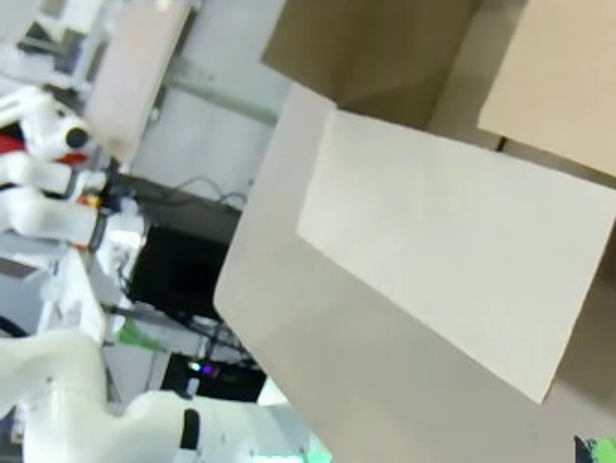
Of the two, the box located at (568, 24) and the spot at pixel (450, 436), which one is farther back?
the spot at pixel (450, 436)

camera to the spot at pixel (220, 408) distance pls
approximately 88.9 cm

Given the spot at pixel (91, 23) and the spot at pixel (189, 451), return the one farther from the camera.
the spot at pixel (91, 23)

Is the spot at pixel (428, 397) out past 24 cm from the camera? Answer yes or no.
yes

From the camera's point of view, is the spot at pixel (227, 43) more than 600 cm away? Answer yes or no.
no

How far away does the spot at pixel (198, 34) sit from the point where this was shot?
approximately 485.0 cm

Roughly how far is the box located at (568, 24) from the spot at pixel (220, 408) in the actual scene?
approximately 69.3 cm

